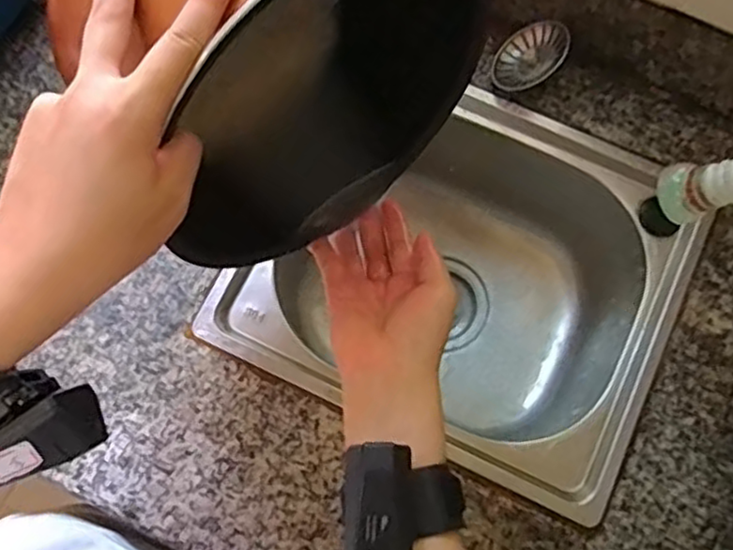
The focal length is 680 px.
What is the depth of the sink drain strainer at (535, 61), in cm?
63.9
